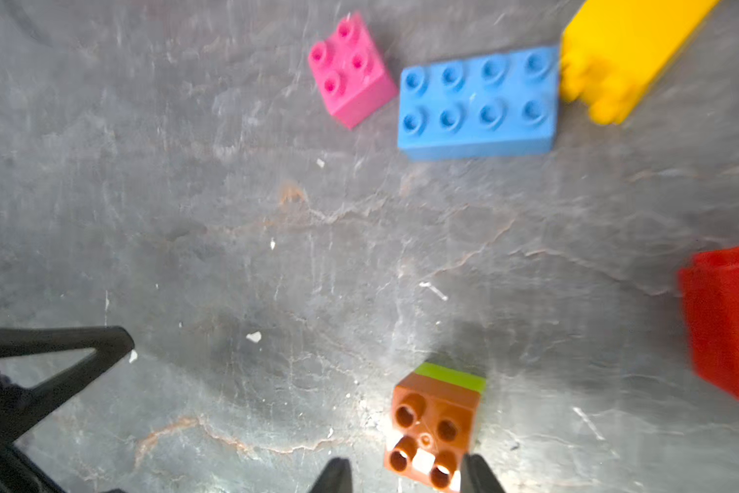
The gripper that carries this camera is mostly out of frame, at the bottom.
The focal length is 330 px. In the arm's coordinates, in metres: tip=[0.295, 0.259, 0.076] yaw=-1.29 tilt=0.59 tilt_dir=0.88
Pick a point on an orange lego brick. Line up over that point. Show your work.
Orange lego brick: at (436, 403)
Where the gripper would land: (432, 436)
Error right in the picture ≈ 0.001 m
Error up in the picture ≈ 0.010 m
Picture right, in the arm's axes = (cos(yaw), sin(yaw)) = (cos(-1.29), sin(-1.29)) = (0.277, -0.961)
Picture up, in the arm's axes = (-sin(yaw), cos(yaw)) = (0.961, 0.277)
Move = error right × picture right + error up × picture up = 0.001 × (0.277, -0.961) + 0.010 × (0.961, 0.277) = (0.010, 0.002) m
New position = tip + move = (0.295, 0.259) + (0.010, 0.002) = (0.305, 0.261) m
Distance to move = √(0.010² + 0.002²) = 0.010 m
Lined up before the move (within 0.02 m)? 0.010 < 0.02, so yes
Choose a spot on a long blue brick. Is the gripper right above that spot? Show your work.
Long blue brick: at (479, 105)
Where the gripper would land: (432, 436)
Error right in the picture ≈ 0.013 m
Error up in the picture ≈ 0.119 m
Picture right, in the arm's axes = (cos(yaw), sin(yaw)) = (cos(-1.29), sin(-1.29)) = (0.277, -0.961)
Picture up, in the arm's axes = (-sin(yaw), cos(yaw)) = (0.961, 0.277)
Move = error right × picture right + error up × picture up = 0.013 × (0.277, -0.961) + 0.119 × (0.961, 0.277) = (0.118, 0.020) m
New position = tip + move = (0.295, 0.259) + (0.118, 0.020) = (0.413, 0.279) m
Distance to move = √(0.118² + 0.020²) = 0.120 m
Lined up (within 0.02 m)? 0.120 ≥ 0.02, so no
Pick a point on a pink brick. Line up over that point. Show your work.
Pink brick: at (357, 86)
Where the gripper would land: (432, 436)
Error right in the picture ≈ -0.043 m
Error up in the picture ≈ 0.136 m
Picture right, in the arm's axes = (cos(yaw), sin(yaw)) = (cos(-1.29), sin(-1.29)) = (0.277, -0.961)
Picture up, in the arm's axes = (-sin(yaw), cos(yaw)) = (0.961, 0.277)
Move = error right × picture right + error up × picture up = -0.043 × (0.277, -0.961) + 0.136 × (0.961, 0.277) = (0.119, 0.079) m
New position = tip + move = (0.295, 0.259) + (0.119, 0.079) = (0.414, 0.338) m
Distance to move = √(0.119² + 0.079²) = 0.143 m
Lined up before the move (within 0.02 m)? 0.143 ≥ 0.02, so no
